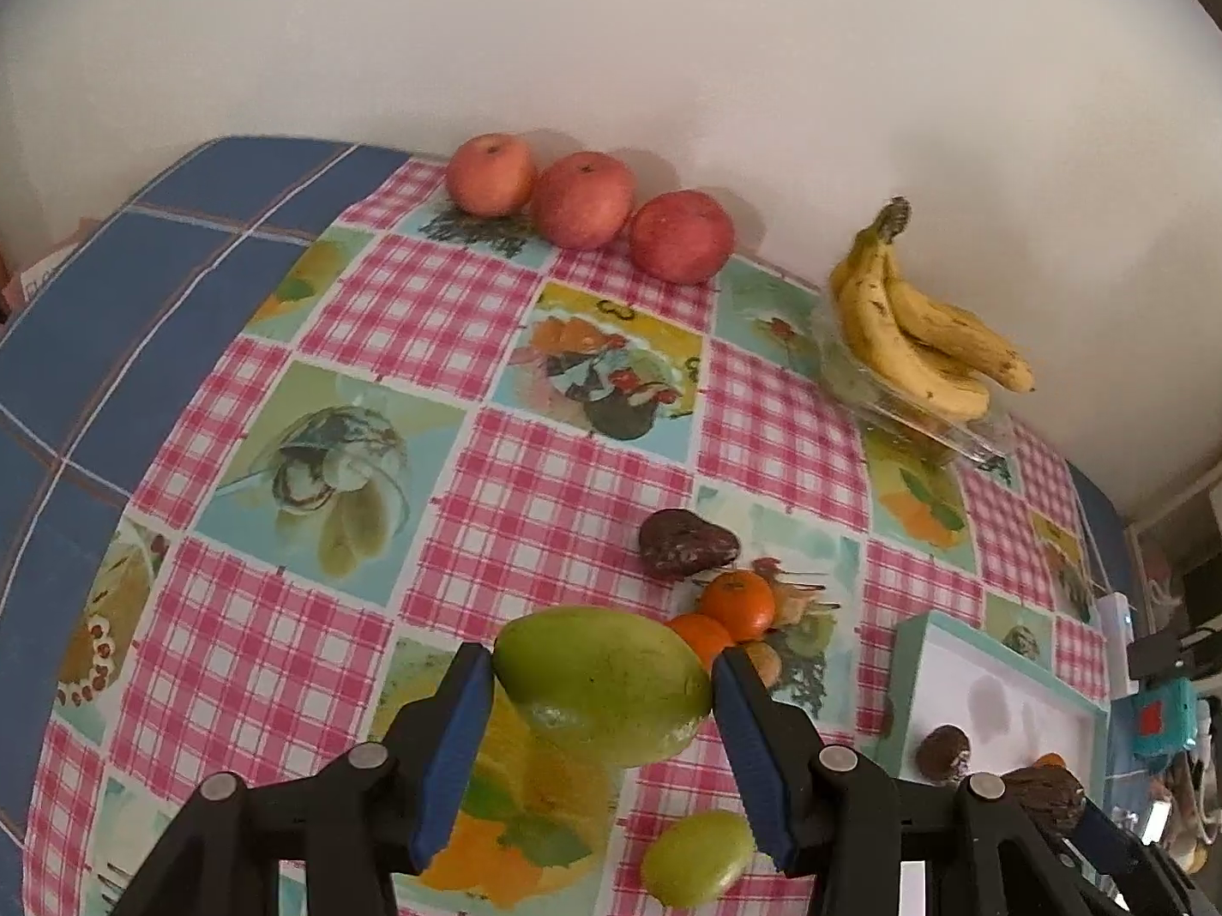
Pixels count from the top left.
Quick one: in the image, is the smaller green fruit at [697, 858] down or up from the green mango at [601, 698]?
down
What horizontal direction, left or right, takes the tray at [1008, 690] to the green mango at [601, 698] in this picture?
left
From the camera's view, does the tray at [1008, 690] sit to the right or to the left of the dark wrinkled fruit at [687, 545]?
right
If a person carried the green mango at [601, 698] to the tray at [1008, 690], would they be moving it farther from the camera or closer to the camera?
farther
If someone slid the dark wrinkled fruit at [687, 545] over to the green mango at [601, 698], would it travel up or down in the frame?
down
Do you think the dark wrinkled fruit at [687, 545] is too wide for the gripper fingers if they open to 0.6 in? Answer yes or no.
yes
Which horizontal direction does the tray at [1008, 690] take toward the smaller green fruit at [697, 858] in this image, right or left?
left
